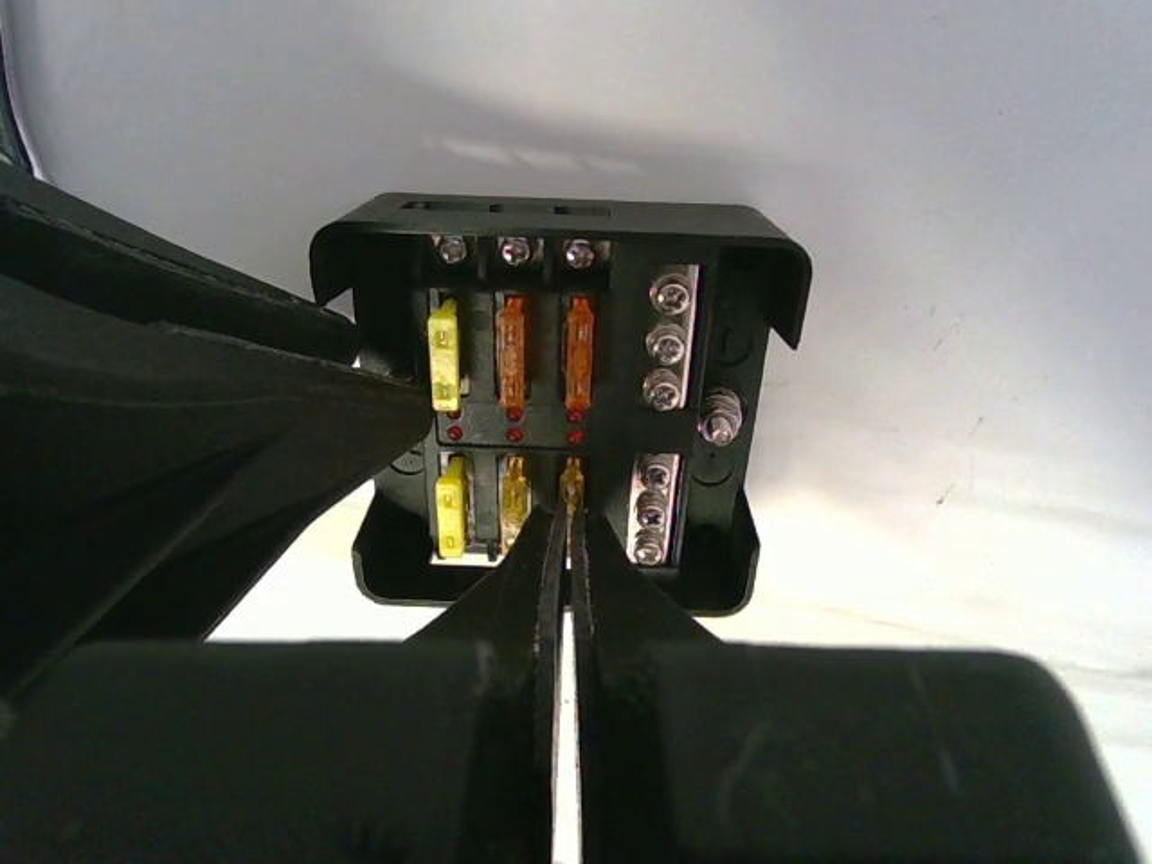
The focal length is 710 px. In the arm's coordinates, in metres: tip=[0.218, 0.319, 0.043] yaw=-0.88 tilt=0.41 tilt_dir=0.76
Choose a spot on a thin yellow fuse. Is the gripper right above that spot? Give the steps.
Thin yellow fuse: pixel (441, 323)
Where the gripper would land: (557, 501)
Error right in the image ≈ -0.020 m
Error up in the image ≈ 0.043 m
Image right, in the arm's axes = (cos(yaw), sin(yaw)) = (cos(-0.88), sin(-0.88)) = (0.637, -0.771)
Image up, in the arm's axes = (-sin(yaw), cos(yaw)) = (0.771, 0.637)
Move = error right · image right + error up · image up = -0.020 · (0.637, -0.771) + 0.043 · (0.771, 0.637) = (0.020, 0.043) m
New position = tip + move = (0.218, 0.319) + (0.020, 0.043) = (0.238, 0.362) m
Length of the move = √(0.020² + 0.043²) = 0.047 m
Lined up (within 0.02 m)? 0.047 ≥ 0.02, so no
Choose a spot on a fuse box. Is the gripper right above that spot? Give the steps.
Fuse box: pixel (582, 337)
Where the gripper would land: (557, 501)
Error right in the image ≈ 0.006 m
Error up in the image ≈ 0.039 m
Image right, in the arm's axes = (cos(yaw), sin(yaw)) = (cos(-0.88), sin(-0.88)) = (0.637, -0.771)
Image up, in the arm's axes = (-sin(yaw), cos(yaw)) = (0.771, 0.637)
Move = error right · image right + error up · image up = 0.006 · (0.637, -0.771) + 0.039 · (0.771, 0.637) = (0.034, 0.020) m
New position = tip + move = (0.218, 0.319) + (0.034, 0.020) = (0.252, 0.339) m
Length of the move = √(0.034² + 0.020²) = 0.039 m
Lined up (within 0.02 m)? 0.039 ≥ 0.02, so no
